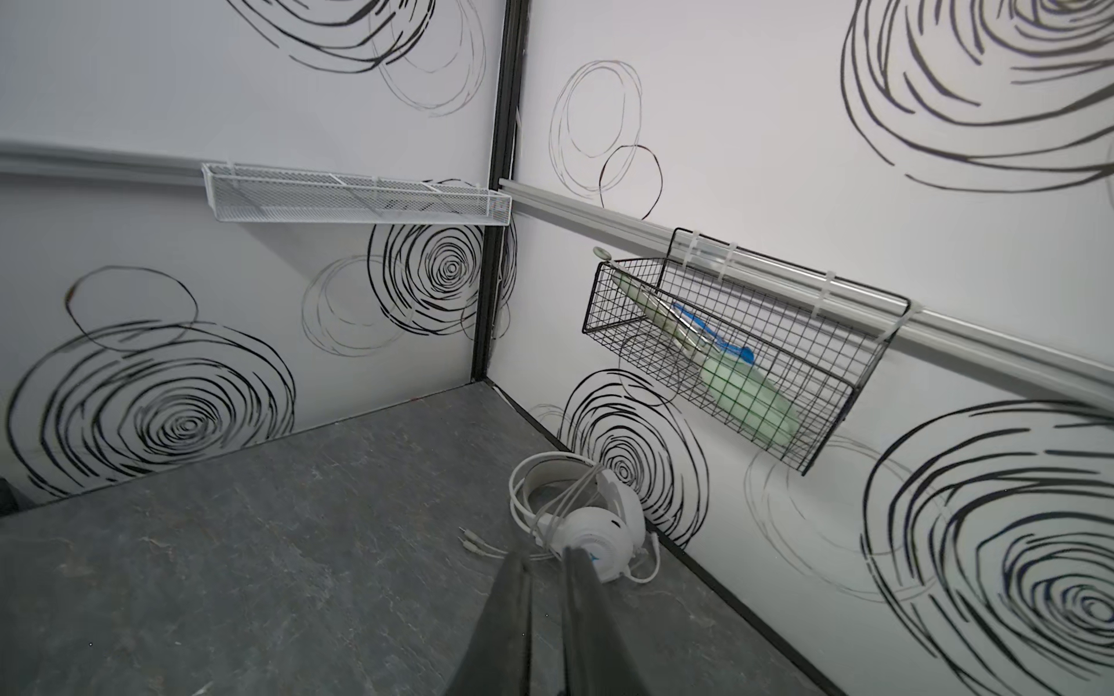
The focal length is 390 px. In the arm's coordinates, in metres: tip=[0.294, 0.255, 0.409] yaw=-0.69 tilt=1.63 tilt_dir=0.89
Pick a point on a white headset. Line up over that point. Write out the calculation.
White headset: pixel (593, 529)
Where the gripper would land: below the picture
Offset right in the picture ~ 0.124 m
Offset up in the picture ~ 0.307 m
Picture right, in the arm's axes = (cos(yaw), sin(yaw)) = (cos(-0.69), sin(-0.69)) = (0.771, -0.637)
Picture up, in the arm's axes = (-sin(yaw), cos(yaw)) = (0.637, 0.771)
Move = offset right * picture right + offset up * picture up = 0.124 * (0.771, -0.637) + 0.307 * (0.637, 0.771) = (0.291, 0.158) m
Goal = tip + move = (0.294, 0.255) + (0.291, 0.158) = (0.585, 0.413) m
Distance to move = sqrt(0.291**2 + 0.158**2) = 0.331 m
Already lined up (within 0.02 m)? 0.331 >= 0.02, so no
